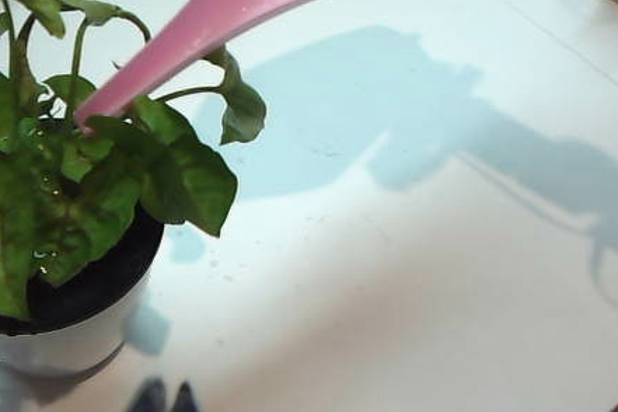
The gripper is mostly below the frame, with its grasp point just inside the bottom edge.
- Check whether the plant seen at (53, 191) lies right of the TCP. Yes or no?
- no
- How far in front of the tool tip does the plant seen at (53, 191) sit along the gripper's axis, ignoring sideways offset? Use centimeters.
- 15.6 cm along the approach axis.
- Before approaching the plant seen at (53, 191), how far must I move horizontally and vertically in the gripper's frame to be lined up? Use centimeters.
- Move the gripper 6.6 cm to the left and 6.2 cm down.
